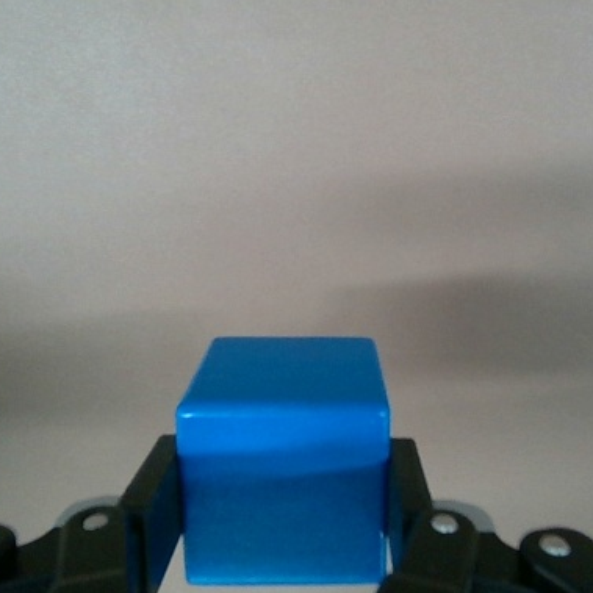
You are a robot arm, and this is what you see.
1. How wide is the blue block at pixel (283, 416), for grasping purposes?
about 50 mm
